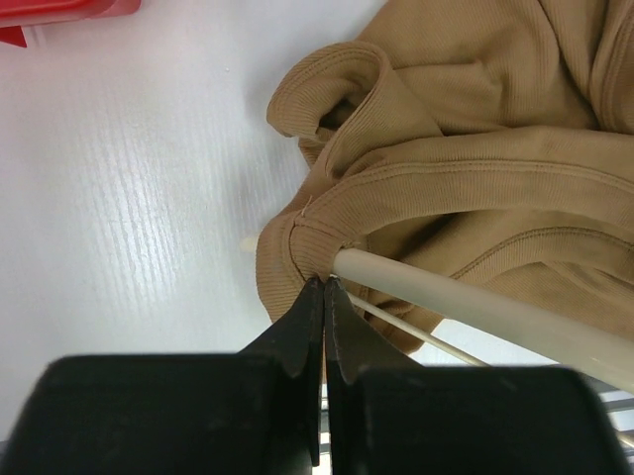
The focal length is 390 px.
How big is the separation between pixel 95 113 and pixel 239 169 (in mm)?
82

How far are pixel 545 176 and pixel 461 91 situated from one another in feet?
0.192

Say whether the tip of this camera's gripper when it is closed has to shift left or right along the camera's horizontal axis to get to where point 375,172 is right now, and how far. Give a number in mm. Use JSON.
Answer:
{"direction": "right", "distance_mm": 22}

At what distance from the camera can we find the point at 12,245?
0.737 ft

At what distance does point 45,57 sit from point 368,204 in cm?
18.6

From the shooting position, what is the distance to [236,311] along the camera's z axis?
0.812 ft

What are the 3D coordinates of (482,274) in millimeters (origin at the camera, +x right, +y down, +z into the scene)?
(93, 21, 222)

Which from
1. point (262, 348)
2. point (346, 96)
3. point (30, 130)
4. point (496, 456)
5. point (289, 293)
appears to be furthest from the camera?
point (30, 130)

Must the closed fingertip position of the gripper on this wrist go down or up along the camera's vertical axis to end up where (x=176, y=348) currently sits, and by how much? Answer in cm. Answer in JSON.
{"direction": "down", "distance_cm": 5.3}

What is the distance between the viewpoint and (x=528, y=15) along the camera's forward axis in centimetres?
18.4

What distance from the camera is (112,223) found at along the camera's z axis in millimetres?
226

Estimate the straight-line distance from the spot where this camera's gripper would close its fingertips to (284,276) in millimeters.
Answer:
16

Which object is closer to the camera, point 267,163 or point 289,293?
point 289,293

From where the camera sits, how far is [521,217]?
21.4cm

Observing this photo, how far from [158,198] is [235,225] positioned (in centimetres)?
4.7

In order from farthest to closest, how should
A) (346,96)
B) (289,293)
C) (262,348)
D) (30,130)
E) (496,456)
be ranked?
(30,130), (346,96), (289,293), (262,348), (496,456)

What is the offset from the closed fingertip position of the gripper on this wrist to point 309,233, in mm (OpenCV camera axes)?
(-6, -21, -4)

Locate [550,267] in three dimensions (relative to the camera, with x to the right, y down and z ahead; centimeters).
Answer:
(14.2, 1.8, 23.9)

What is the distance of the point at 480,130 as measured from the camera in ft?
0.652

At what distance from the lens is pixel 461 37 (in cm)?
19.2

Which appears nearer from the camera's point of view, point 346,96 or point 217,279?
point 346,96

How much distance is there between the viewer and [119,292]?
238 millimetres

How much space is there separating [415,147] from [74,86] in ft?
0.594

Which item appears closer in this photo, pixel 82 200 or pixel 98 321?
pixel 82 200

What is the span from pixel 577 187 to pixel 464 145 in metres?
0.066

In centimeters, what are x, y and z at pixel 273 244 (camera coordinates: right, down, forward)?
(-1.9, 0.3, 15.1)

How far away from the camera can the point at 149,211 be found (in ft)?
0.740
